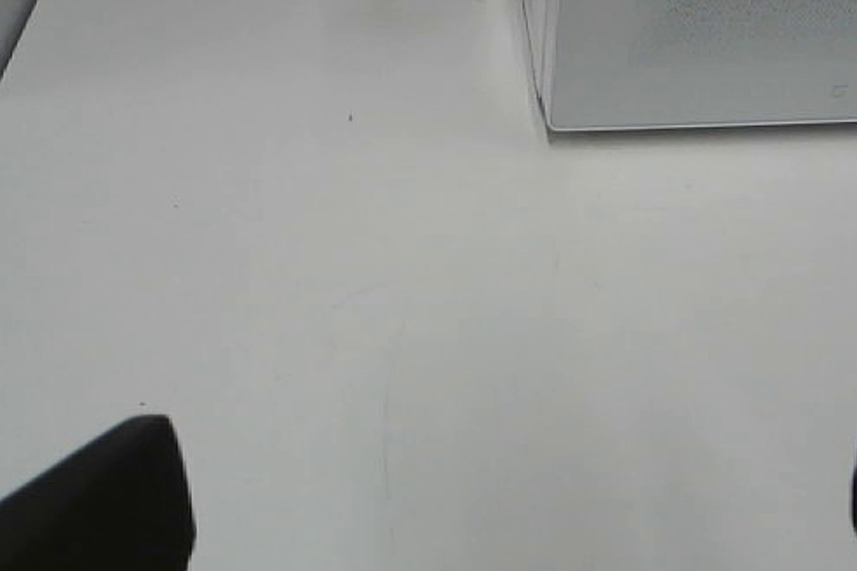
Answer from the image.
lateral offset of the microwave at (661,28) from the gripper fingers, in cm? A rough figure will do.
Probably 8cm right.
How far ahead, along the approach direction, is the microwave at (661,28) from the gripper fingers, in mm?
401mm forward.
